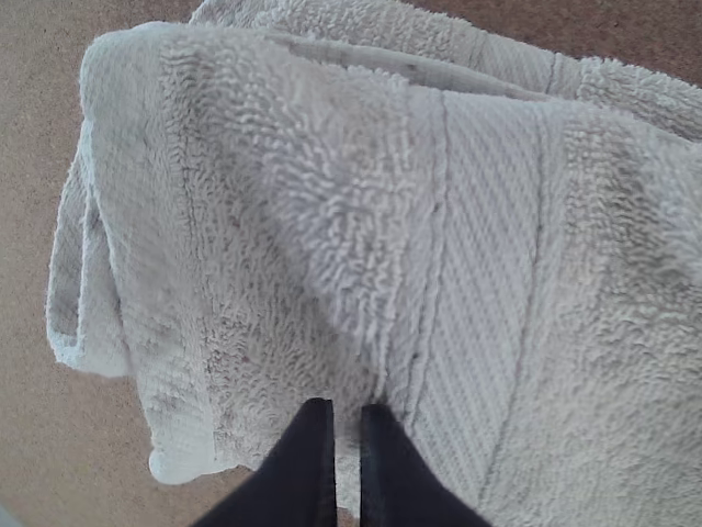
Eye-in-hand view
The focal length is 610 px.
So how far away from us is point (625, 482) in this picture?
A: 2.5 inches B: 4.0 inches
B
For this image, determine the depth of point (360, 312).
A: 3.8 inches B: 1.9 inches
A
Give an estimate of the distance between point (341, 202) and point (575, 130).
A: 2.3 inches B: 1.6 inches
B
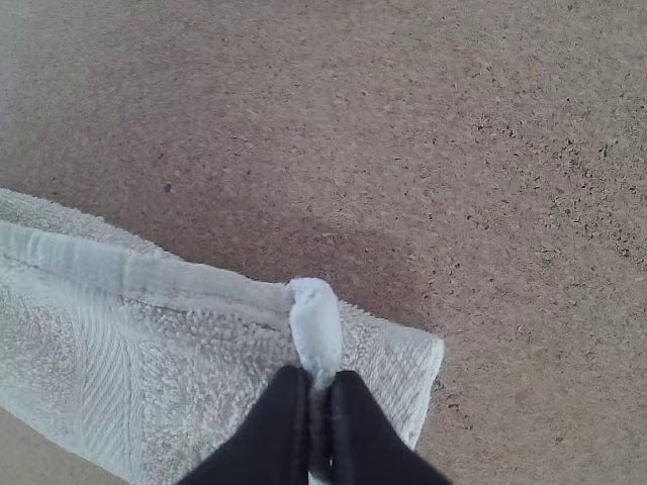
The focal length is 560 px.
So how far away from us is point (345, 374) in this picture?
A: 3.5 inches B: 2.2 inches C: 1.4 inches
A
For this image, determine the depth of point (458, 423).
A: 6.3 inches B: 3.5 inches
A
Give an estimate of the distance between point (458, 423) and point (332, 72).
A: 1.7 inches B: 2.8 inches C: 4.6 inches D: 1.1 inches
C
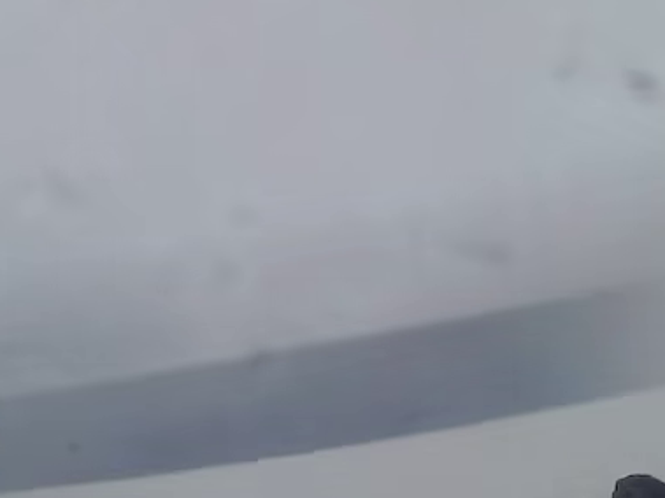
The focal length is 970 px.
So how far away from us is point (590, 339) in this picture?
A: 32.5 inches B: 16.1 inches
A
For this image, determine the depth of point (481, 58).
A: 13.9 inches B: 25.7 inches C: 4.1 inches D: 7.6 inches
B
Give an estimate of the distance between point (479, 348) and point (292, 362).
A: 27.3 inches B: 6.6 inches C: 13.4 inches D: 3.2 inches
B
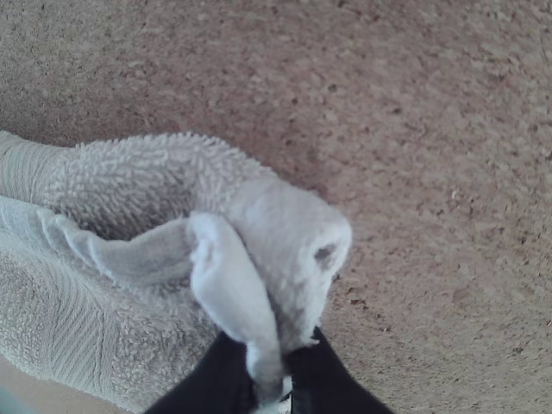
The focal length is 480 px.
So how far away from us is point (90, 277) in this picture?
A: 7.6 inches B: 4.3 inches
B
For this image, determine the depth of point (305, 354).
A: 4.3 inches B: 2.8 inches
B
Give an estimate of the distance between point (65, 197) and point (305, 354).
A: 0.5 inches B: 2.5 inches C: 1.4 inches D: 0.8 inches
B
